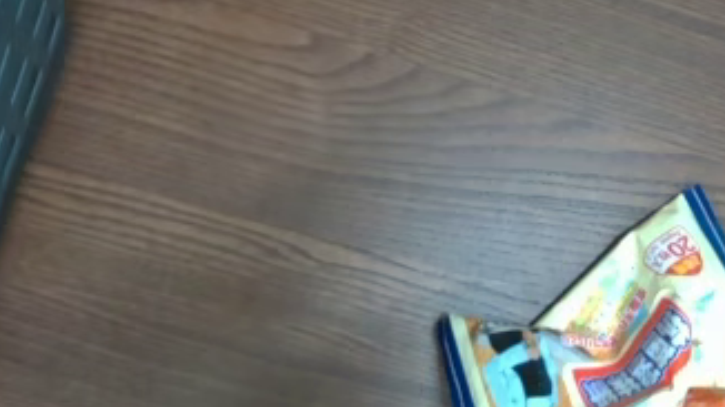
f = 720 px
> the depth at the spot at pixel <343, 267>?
45.4cm
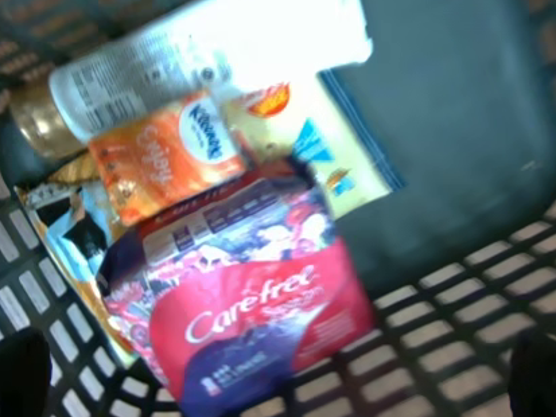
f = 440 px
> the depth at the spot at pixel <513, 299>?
26.0cm
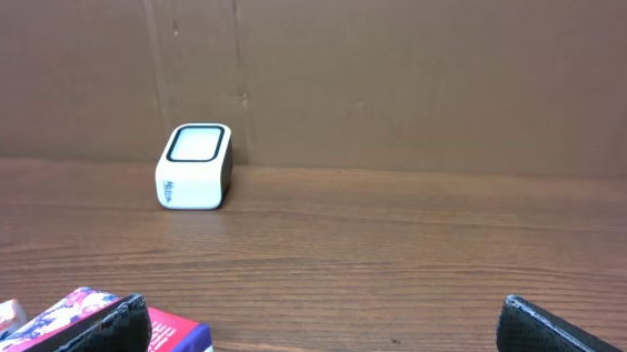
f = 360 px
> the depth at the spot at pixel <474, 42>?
53.8cm
